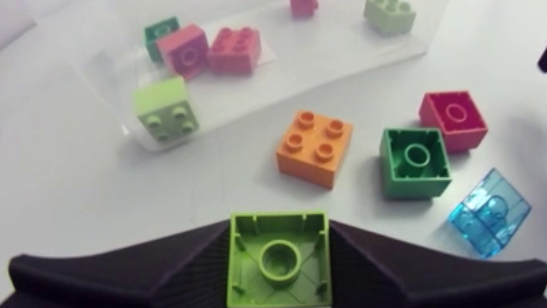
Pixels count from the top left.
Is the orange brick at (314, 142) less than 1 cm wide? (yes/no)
no
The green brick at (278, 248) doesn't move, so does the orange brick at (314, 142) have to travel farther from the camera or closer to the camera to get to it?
closer
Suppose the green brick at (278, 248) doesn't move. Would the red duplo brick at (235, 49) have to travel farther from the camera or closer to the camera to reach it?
closer
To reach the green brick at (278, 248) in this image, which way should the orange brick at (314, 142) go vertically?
down
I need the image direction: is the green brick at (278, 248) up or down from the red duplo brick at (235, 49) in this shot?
down
